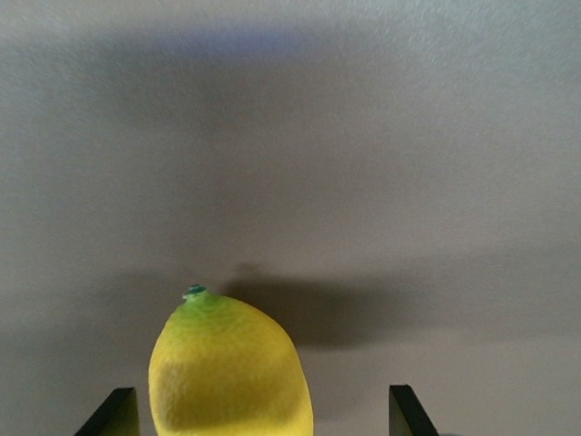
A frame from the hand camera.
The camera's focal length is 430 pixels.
Query: Q: lateral offset of the small bright-yellow dimpled lemon located at (229, 402) from the end effector's fingertips.
Result: 1.0 centimetres to the left
Query: If I'm looking through this camera, how far away is the small bright-yellow dimpled lemon located at (229, 402)?
Result: about 13.9 centimetres
